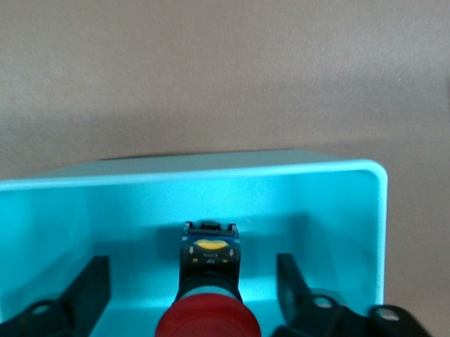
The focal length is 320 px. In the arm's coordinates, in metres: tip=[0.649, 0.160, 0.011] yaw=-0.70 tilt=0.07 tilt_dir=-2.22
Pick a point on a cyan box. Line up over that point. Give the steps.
Cyan box: pixel (357, 207)
Spot straight below the gripper: (196, 248)
Offset right in the picture ≈ 0.069 m
Offset up in the picture ≈ 0.042 m
Picture right, in the arm's axes = (cos(yaw), sin(yaw)) = (cos(-0.70), sin(-0.70)) = (0.765, -0.644)
Picture up, in the arm's axes = (-sin(yaw), cos(yaw)) = (0.644, 0.765)
Move = offset right × picture right + offset up × picture up = 0.069 × (0.765, -0.644) + 0.042 × (0.644, 0.765) = (0.080, -0.012) m
Target = tip + move = (0.649, 0.160) + (0.080, -0.012) = (0.729, 0.148) m
Length of the move = √(0.080² + (-0.012)²) = 0.081 m
Lined up to begin with (within 0.02 m)? 0.081 ≥ 0.02, so no
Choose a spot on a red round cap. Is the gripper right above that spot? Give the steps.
Red round cap: pixel (207, 323)
Spot straight below the gripper: (196, 248)
Offset right in the picture ≈ 0.009 m
Offset up in the picture ≈ 0.017 m, after correcting for the viewing angle (in raw pixels, the point is below the landing spot)
Picture right, in the arm's axes = (cos(yaw), sin(yaw)) = (cos(-0.70), sin(-0.70)) = (0.765, -0.644)
Picture up, in the arm's axes = (-sin(yaw), cos(yaw)) = (0.644, 0.765)
Move = offset right × picture right + offset up × picture up = 0.009 × (0.765, -0.644) + 0.017 × (0.644, 0.765) = (0.018, 0.007) m
Target = tip + move = (0.649, 0.160) + (0.018, 0.007) = (0.667, 0.167) m
Length of the move = √(0.018² + 0.007²) = 0.019 m
Lined up (within 0.02 m)? 0.019 < 0.02, so yes
